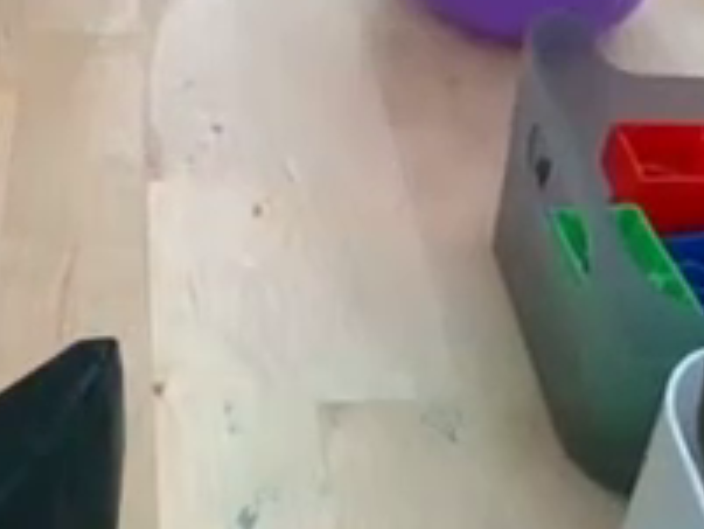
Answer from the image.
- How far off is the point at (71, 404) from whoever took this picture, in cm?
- 9.0 cm
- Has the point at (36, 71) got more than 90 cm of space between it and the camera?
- no
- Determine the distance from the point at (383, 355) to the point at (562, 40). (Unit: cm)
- 11.2 cm
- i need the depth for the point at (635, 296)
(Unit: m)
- 0.276 m
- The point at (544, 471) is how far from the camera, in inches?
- 12.9 in
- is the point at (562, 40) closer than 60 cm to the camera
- yes
